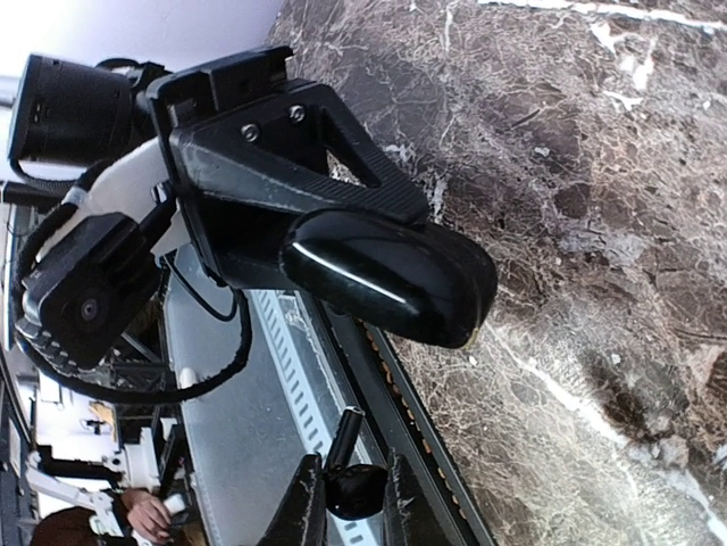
From the lens, pixel (152, 509) is about 505 mm away.
In this image, the depth of pixel (168, 478) is roughly 695 mm.
The range from the camera to pixel (33, 94) is 122 mm.
The segment joining pixel (576, 344) and pixel (92, 319) has a length of 180 mm.
Depth-wise, pixel (384, 391) exceeds pixel (92, 319) by 123 mm.
Measured from the camera, pixel (576, 344) is 140 mm away.
From the viewpoint of this photo, pixel (667, 395) is 106 mm away.
